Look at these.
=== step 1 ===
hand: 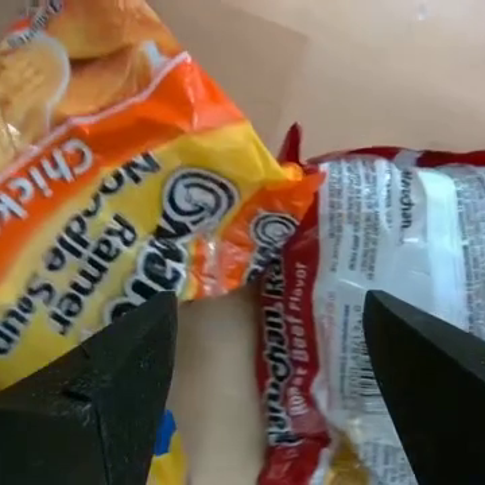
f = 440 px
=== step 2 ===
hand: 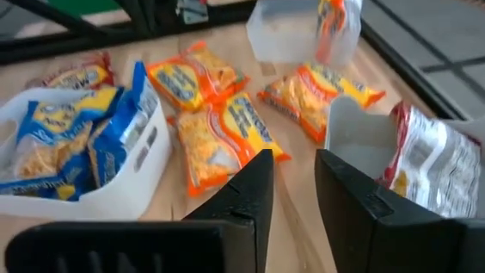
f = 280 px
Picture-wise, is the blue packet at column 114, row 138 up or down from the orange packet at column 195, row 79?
Down
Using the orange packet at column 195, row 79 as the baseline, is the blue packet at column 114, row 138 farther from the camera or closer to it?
Closer
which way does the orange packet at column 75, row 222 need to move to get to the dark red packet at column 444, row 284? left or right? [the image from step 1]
Right
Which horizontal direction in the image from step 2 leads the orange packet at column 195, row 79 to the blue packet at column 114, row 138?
Left
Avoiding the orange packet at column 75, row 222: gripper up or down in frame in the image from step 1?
Down
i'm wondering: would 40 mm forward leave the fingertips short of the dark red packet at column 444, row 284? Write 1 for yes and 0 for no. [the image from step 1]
0
